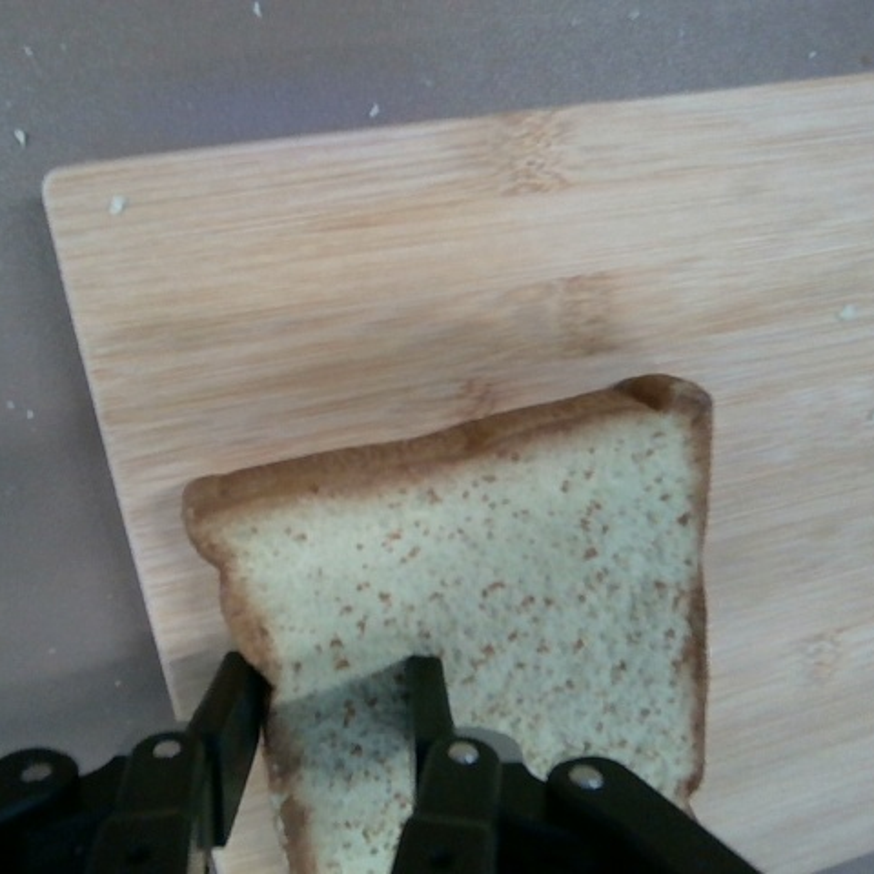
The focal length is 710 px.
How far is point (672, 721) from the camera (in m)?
0.17
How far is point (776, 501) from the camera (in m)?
0.19
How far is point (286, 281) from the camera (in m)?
0.15
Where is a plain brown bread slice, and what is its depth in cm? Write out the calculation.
Pixel: (523, 565)
Edge pixels: (271, 684), (703, 586)
Size in the image = sqrt((703 - 271)^2 + (684 - 586)^2) = 443 px
Physical size ≈ 10.1 cm
Depth = focal length * physical size / size in the image = 710 * 10.1 / 443 = 16.2 cm
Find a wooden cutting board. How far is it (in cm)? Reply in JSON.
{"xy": [396, 255], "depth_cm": 15.0}
